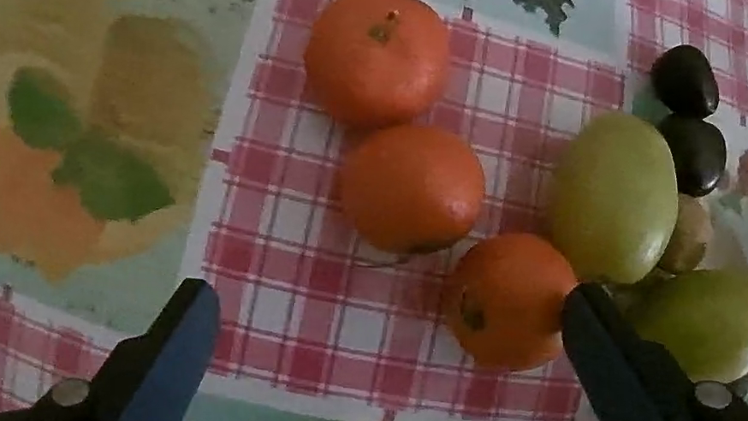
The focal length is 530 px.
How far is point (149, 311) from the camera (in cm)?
13.6
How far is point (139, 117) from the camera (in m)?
0.149
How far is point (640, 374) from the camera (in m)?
0.080
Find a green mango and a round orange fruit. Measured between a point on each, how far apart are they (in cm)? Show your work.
Green mango: pixel (712, 317), depth ≈ 12.7 cm
Round orange fruit: pixel (412, 186), depth ≈ 12.5 cm
Gap across the image ≈ 9.8 cm
Depth gap = 12.7 − 12.5 = 0.2 cm
Distance = √(gap across the image² + depth gap²) = √(9.8² + 0.2²) = 9.8 cm
